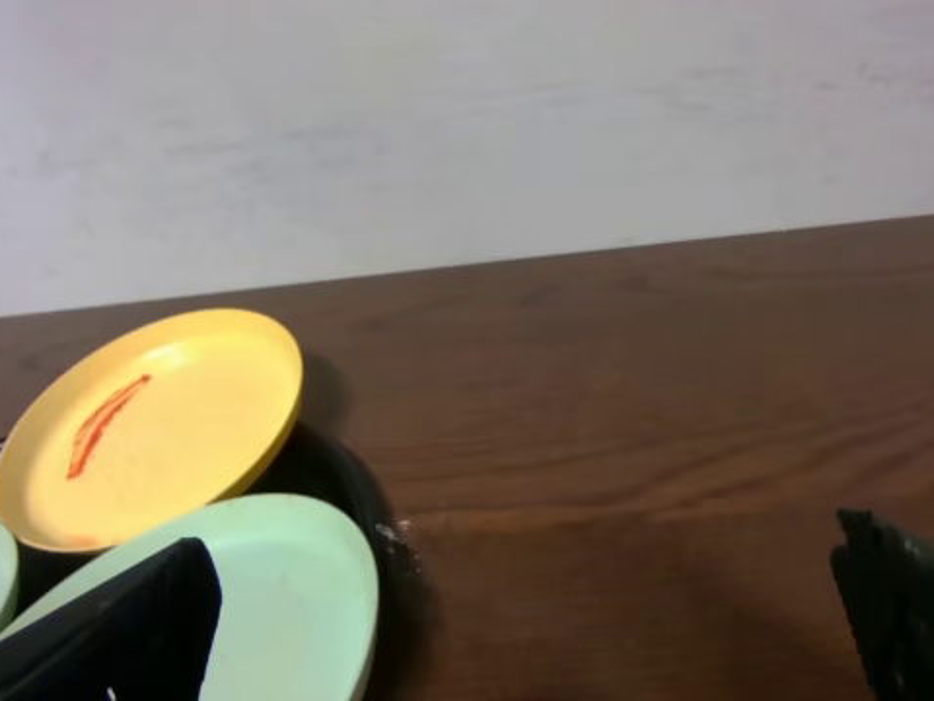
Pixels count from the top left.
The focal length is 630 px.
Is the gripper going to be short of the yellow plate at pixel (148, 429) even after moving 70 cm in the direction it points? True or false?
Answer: False
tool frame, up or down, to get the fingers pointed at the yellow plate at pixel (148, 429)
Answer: Down
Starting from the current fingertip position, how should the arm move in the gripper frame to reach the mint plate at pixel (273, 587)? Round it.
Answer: Left 11 cm, down 15 cm and forward 14 cm
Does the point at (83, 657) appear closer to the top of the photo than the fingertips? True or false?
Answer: False
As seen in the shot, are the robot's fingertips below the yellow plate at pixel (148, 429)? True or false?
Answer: True
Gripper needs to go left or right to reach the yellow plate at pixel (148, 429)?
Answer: Left
